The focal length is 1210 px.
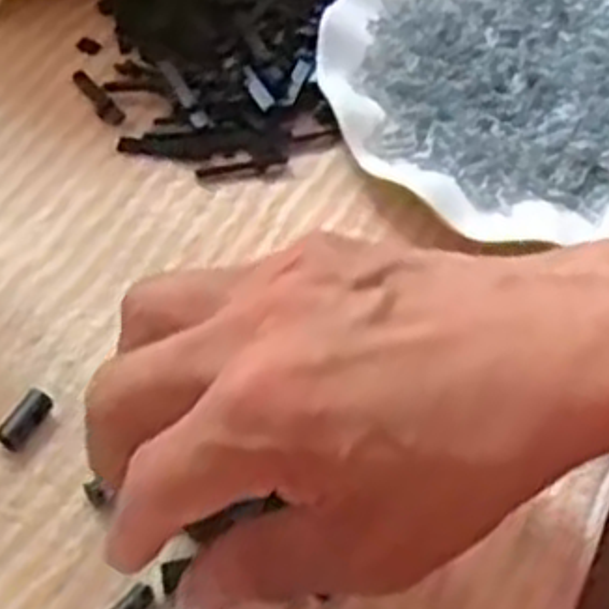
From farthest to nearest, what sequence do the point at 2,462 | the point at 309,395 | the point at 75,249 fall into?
the point at 75,249, the point at 2,462, the point at 309,395

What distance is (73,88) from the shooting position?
0.481m

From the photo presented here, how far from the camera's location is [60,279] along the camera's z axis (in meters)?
0.423

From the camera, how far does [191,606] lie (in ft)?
1.116

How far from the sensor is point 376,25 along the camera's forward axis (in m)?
0.477

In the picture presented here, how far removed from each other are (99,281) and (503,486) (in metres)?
0.181

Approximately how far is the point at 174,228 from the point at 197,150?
37 millimetres

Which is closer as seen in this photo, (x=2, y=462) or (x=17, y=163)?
(x=2, y=462)

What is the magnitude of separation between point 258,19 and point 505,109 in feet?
0.341

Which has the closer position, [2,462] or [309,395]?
[309,395]

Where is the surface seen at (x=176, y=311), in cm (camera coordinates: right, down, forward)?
(-3.4, 0.1, 33.1)

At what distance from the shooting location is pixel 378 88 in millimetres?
461

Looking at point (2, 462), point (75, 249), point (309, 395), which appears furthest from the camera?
point (75, 249)

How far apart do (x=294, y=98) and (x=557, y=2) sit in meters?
0.120

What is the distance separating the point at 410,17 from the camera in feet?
1.572

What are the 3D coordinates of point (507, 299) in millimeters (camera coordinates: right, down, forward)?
(51, -1, 304)

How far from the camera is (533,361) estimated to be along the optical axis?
0.976 feet

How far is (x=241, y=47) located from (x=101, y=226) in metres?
0.087

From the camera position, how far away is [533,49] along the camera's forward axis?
475 mm

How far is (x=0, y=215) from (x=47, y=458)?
0.326ft

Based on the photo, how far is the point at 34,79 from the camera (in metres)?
0.483

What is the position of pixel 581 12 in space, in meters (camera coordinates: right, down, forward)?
(0.116, -0.122, 0.488)
